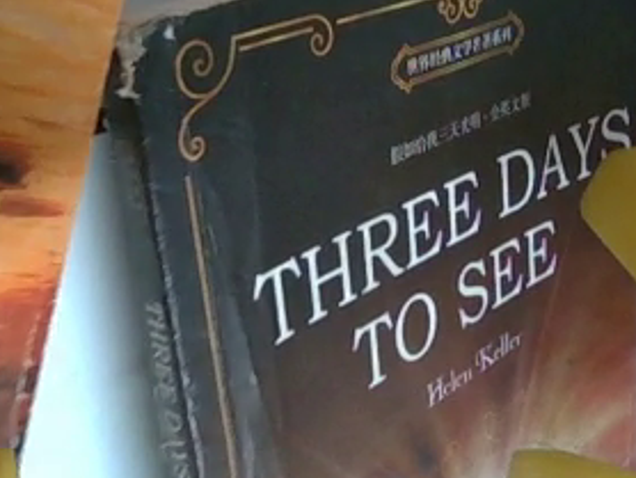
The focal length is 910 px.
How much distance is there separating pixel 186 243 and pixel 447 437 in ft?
0.272

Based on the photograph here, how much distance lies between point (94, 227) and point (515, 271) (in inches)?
3.52

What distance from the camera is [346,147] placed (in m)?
0.144

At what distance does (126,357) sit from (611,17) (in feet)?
0.408

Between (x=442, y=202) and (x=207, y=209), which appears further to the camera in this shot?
(x=442, y=202)

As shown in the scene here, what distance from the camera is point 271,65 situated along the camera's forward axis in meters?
0.129

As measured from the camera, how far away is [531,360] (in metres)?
0.203

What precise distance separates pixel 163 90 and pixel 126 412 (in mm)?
65

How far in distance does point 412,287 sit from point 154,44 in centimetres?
7.2

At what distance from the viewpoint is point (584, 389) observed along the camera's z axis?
8.79 inches

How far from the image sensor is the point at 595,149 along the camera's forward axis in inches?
8.01

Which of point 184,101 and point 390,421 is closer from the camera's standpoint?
point 184,101

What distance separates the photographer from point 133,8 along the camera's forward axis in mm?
140

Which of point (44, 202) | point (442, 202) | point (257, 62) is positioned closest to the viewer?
point (44, 202)

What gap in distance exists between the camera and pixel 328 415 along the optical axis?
0.156 m

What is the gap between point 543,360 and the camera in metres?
0.206

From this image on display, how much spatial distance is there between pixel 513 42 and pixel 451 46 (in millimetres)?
19

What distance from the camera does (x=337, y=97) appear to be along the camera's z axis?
140mm

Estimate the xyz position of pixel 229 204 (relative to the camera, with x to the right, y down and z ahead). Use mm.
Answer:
(-13, -5, 129)

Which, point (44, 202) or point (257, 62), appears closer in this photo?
point (44, 202)

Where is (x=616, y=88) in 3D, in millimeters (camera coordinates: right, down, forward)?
(66, -34, 204)

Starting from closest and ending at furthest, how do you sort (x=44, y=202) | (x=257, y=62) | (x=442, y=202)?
(x=44, y=202) → (x=257, y=62) → (x=442, y=202)

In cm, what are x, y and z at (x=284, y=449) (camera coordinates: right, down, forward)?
(-0.6, 3.4, 15.1)
